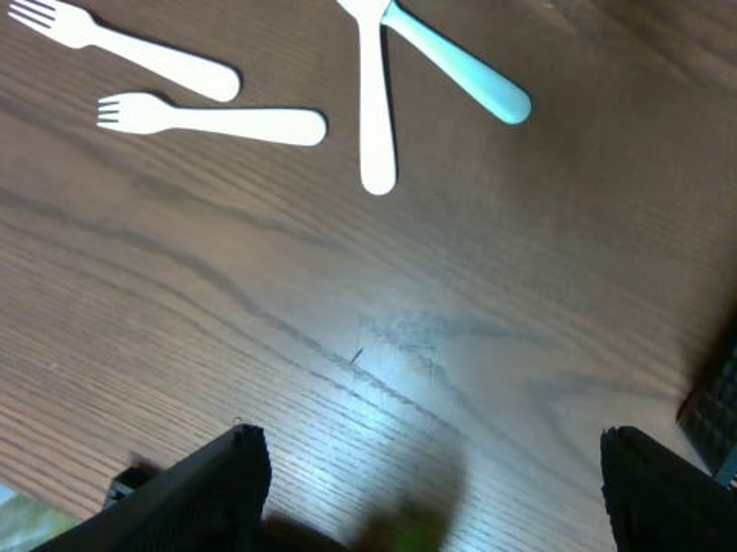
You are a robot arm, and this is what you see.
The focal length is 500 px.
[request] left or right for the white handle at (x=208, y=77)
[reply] Left.
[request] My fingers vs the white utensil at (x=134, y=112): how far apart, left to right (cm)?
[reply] Left by 20cm.
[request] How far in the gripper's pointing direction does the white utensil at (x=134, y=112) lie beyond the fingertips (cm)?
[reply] Around 28cm.
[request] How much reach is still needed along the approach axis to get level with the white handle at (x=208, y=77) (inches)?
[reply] Around 11in.
